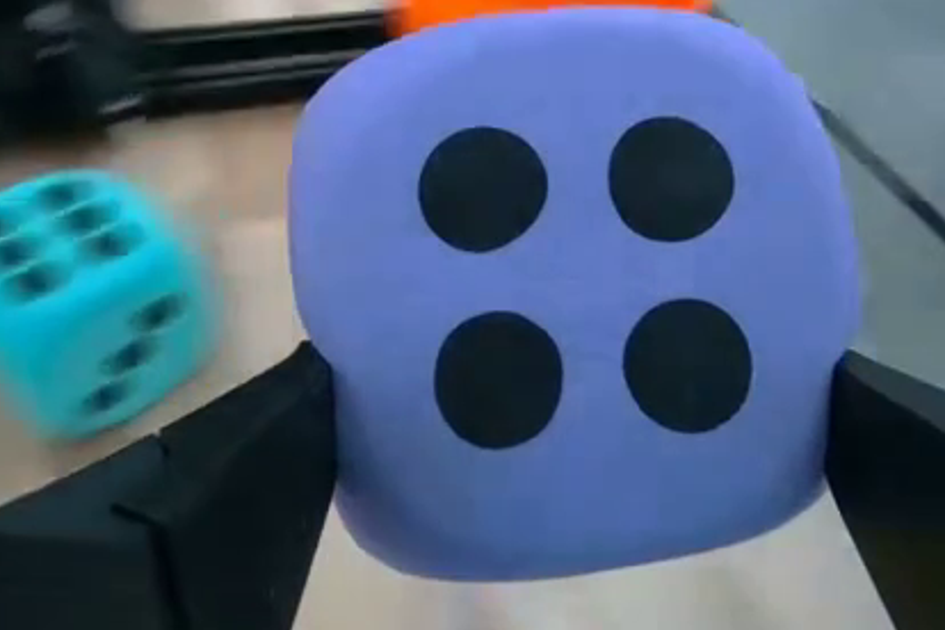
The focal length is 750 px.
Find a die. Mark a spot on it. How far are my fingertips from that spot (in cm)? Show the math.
Where the fingertips would meet: at (585, 376), depth: about 10.9 cm
Die: at (574, 236), depth: about 9.8 cm
Ahead = object depth - fingertip depth = 9.8 - 10.9 = -1.1 cm
Right of the fingertips: about -0.2 cm
Down from the fingertips: about -2.0 cm
Distance = sqrt(ahead^2 + right^2 + down^2) = sqrt((-1.1)^2 + (-0.2)^2 + (-2.0)^2) = 2.3 cm
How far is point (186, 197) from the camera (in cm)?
42.5
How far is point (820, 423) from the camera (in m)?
0.100
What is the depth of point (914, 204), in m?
2.018
